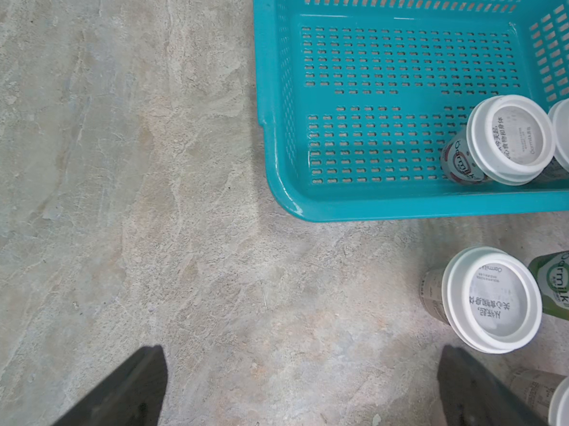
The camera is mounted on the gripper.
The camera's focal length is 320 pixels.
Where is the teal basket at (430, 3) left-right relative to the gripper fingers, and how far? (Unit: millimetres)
137 mm right
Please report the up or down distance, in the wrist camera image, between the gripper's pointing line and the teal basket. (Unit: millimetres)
86 mm up
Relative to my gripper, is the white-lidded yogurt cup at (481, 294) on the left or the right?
right
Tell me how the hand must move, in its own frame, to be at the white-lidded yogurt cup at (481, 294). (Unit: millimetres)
131 mm right; 95 mm down; 113 mm forward
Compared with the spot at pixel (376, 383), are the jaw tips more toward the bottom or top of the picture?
top
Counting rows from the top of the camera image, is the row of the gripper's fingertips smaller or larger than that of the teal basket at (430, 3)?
larger
